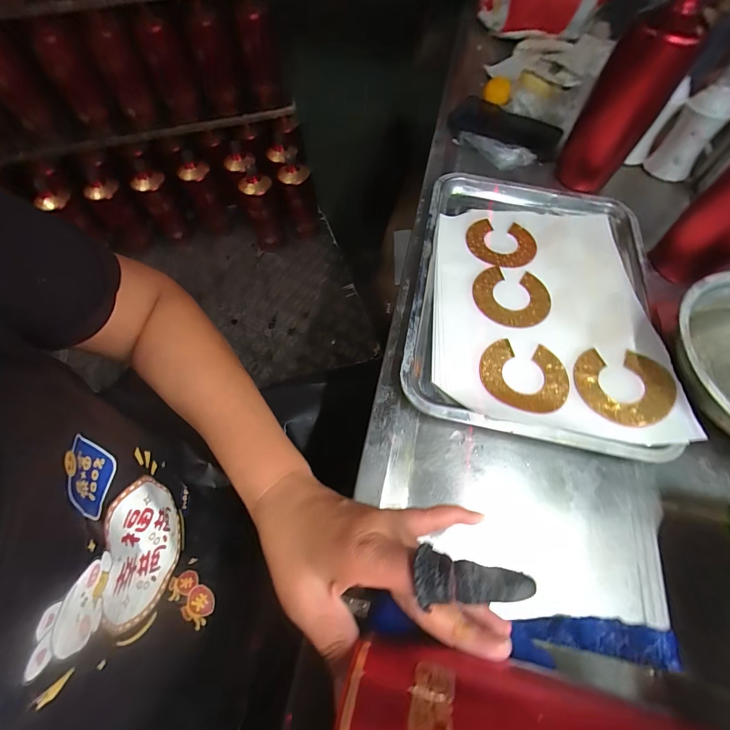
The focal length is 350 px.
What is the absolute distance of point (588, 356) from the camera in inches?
14.06

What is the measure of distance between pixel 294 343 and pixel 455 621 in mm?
651

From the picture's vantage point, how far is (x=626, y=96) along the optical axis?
417 mm

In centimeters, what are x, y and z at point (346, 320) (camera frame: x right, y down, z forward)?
(-4.3, -10.2, 79.8)

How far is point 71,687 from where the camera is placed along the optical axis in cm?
17.1

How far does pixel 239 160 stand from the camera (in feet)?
2.829

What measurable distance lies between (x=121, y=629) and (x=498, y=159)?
0.650 meters

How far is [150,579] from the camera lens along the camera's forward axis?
9.12 inches

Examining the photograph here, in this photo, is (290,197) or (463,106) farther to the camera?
(290,197)

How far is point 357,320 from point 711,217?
574 millimetres

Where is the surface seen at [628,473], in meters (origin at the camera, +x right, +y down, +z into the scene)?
(0.232, 0.096, 0.311)

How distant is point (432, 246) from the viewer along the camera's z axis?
40.8cm

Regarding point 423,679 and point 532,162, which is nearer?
point 423,679

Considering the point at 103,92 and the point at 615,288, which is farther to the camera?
the point at 103,92

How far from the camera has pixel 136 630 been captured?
214 millimetres

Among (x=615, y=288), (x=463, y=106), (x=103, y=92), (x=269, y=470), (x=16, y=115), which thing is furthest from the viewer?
(x=16, y=115)

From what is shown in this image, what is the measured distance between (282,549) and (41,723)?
4.70 inches

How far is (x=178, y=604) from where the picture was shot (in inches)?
9.54

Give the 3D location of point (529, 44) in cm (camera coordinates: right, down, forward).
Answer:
(31.0, -60.1, 66.3)

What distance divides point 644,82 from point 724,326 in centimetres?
29.1

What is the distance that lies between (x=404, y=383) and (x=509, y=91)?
542mm

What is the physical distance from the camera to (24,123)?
0.873 meters

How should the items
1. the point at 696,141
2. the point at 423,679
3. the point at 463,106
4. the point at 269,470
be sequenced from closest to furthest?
1. the point at 423,679
2. the point at 269,470
3. the point at 696,141
4. the point at 463,106
